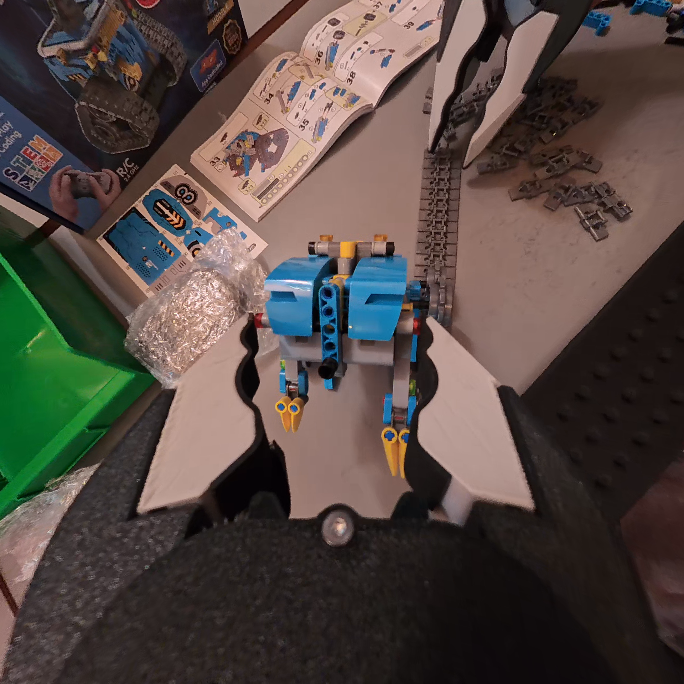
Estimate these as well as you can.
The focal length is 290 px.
The distance of the sticker sheet located at (162, 229) from the green bin located at (48, 370) is about 19.5 centimeters.
From the look of it, the long grey track located at (438, 214) is 29.2 centimeters from the camera.
From where the picture was taken, the open instruction booklet located at (314, 111) is about 31.5 centimeters away.
The sticker sheet located at (162, 229) sits 32.9 centimeters from the camera.
The direct distance between pixel (558, 265) and the open instruction booklet located at (314, 111) works out to 29.8 centimeters.
From the viewpoint of this photo, the silvery plastic bag located at (188, 318) is 25.1 centimeters away.
Of the green bin located at (48, 370) and the black studded plate located at (610, 351), the one with the larger depth is the green bin.
Along the camera's viewing axis, pixel (278, 298) is 13.0 centimeters out.
